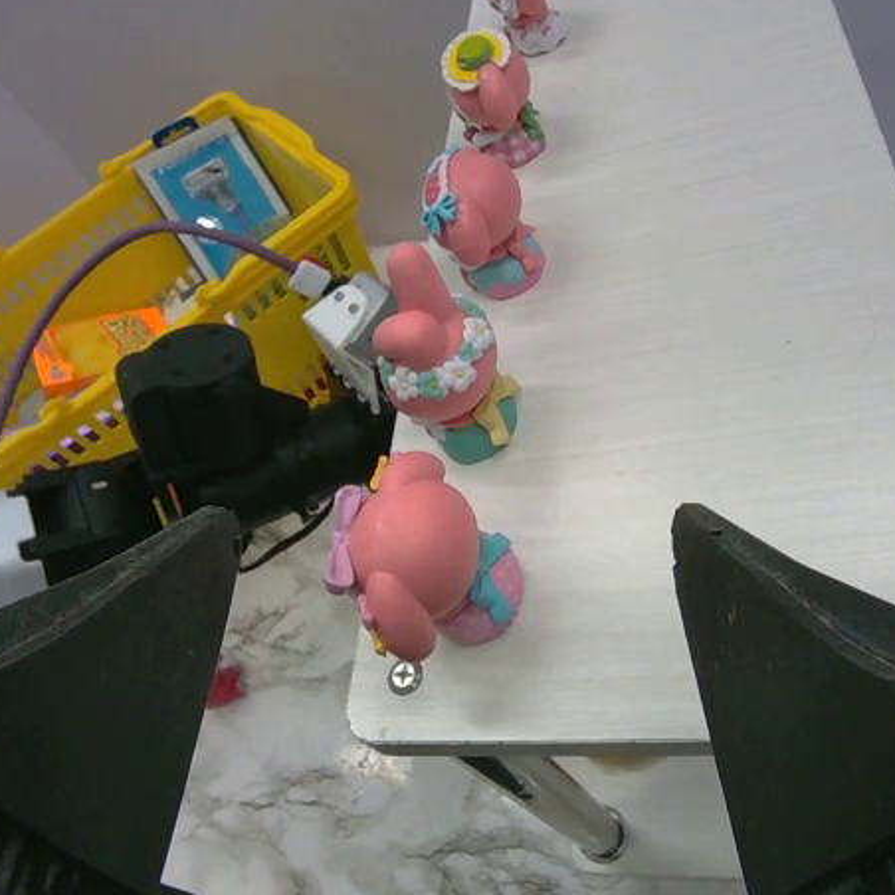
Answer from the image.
Q1. From where this photo was taken, how far away is the red-and-pink toy at (426, 577)?
A1. About 21 cm

